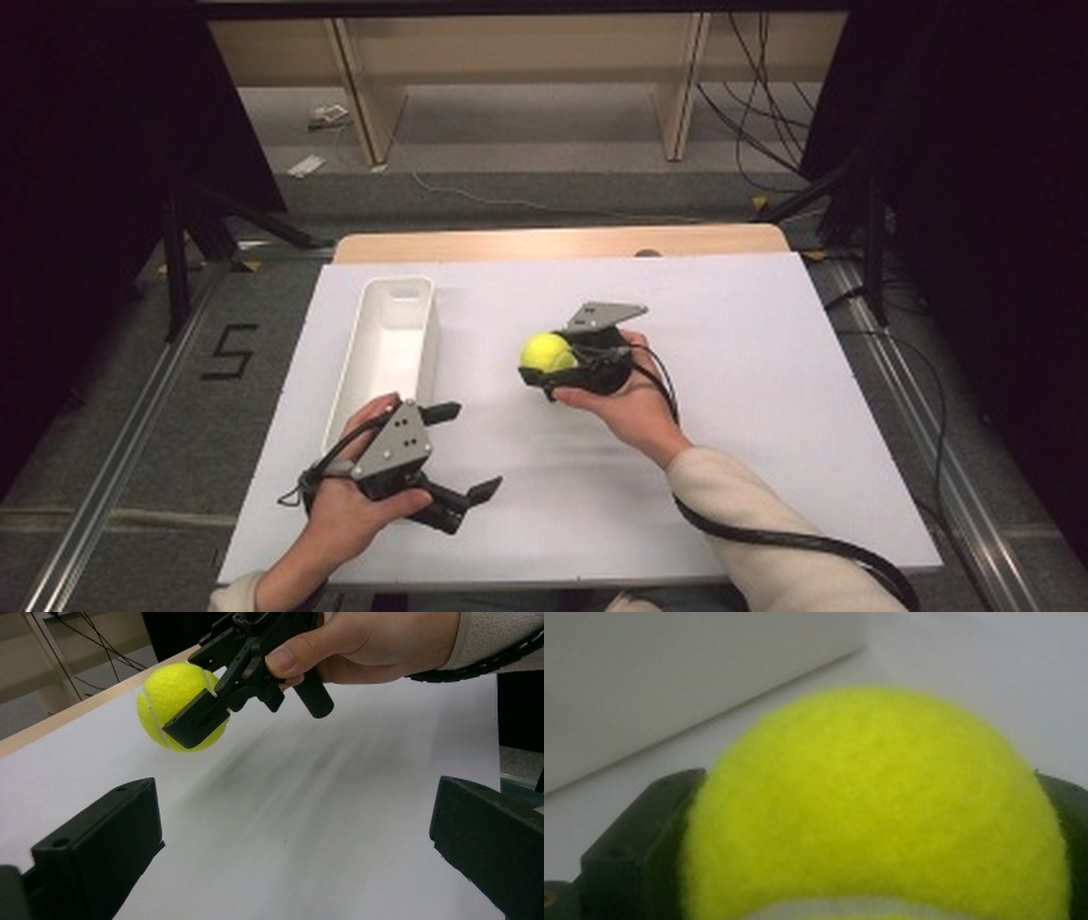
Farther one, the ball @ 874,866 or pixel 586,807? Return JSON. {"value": "pixel 586,807"}
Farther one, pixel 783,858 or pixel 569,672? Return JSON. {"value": "pixel 569,672"}
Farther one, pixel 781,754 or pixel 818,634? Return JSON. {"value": "pixel 818,634"}
